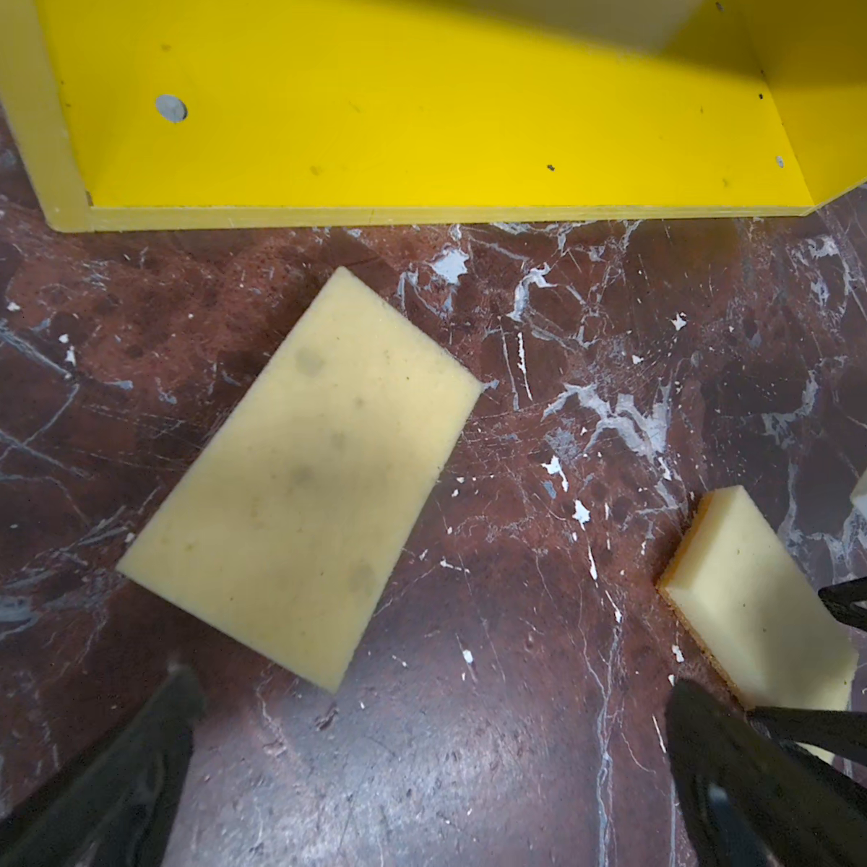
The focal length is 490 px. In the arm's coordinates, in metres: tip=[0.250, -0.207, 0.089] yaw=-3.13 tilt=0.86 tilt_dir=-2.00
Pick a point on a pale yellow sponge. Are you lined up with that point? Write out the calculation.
Pale yellow sponge: pixel (736, 588)
Where the gripper would land if it went straight down: (332, 668)
Gap right in the picture: about 0.197 m
Gap up in the picture: about 0.019 m
Picture right, in the arm's axes = (cos(yaw), sin(yaw)) = (cos(-3.13), sin(-3.13)) = (-1.000, -0.012)
Picture up, in the arm's axes = (-sin(yaw), cos(yaw)) = (0.012, -1.000)
Move = gap right * picture right + gap up * picture up = 0.197 * (-1.000, -0.012) + 0.019 * (0.012, -1.000) = (-0.197, -0.021) m
New position = tip + move = (0.250, -0.207) + (-0.197, -0.021) = (0.053, -0.228) m
Distance to move = sqrt((-0.197)^2 + (-0.021)^2) = 0.198 m
Lined up (within 0.02 m)? 0.198 >= 0.02, so no
